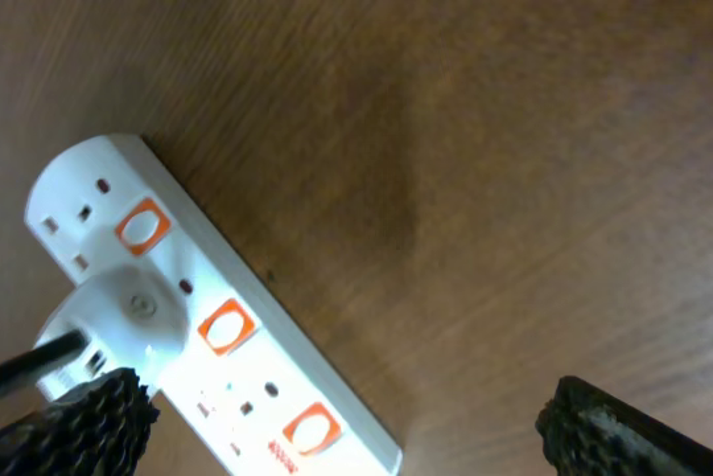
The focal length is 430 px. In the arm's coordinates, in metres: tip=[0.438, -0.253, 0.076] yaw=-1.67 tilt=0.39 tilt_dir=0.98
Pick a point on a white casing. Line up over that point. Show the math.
White casing: at (209, 382)
Going straight down, the gripper lands at: (420, 280)
Offset right in the image: about -0.084 m
Offset up in the image: about -0.049 m
Image right, in the arm's axes = (cos(yaw), sin(yaw)) = (cos(-1.67), sin(-1.67)) = (-0.099, -0.995)
Image up, in the arm's axes = (-sin(yaw), cos(yaw)) = (0.995, -0.099)
Move = offset right * image right + offset up * image up = -0.084 * (-0.099, -0.995) + (-0.049) * (0.995, -0.099) = (-0.040, 0.088) m
Goal = tip + move = (0.438, -0.253) + (-0.040, 0.088) = (0.398, -0.165) m
Length of the move = sqrt((-0.040)^2 + 0.088^2) = 0.097 m
Lined up before moving (within 0.02 m)? 0.097 >= 0.02, so no
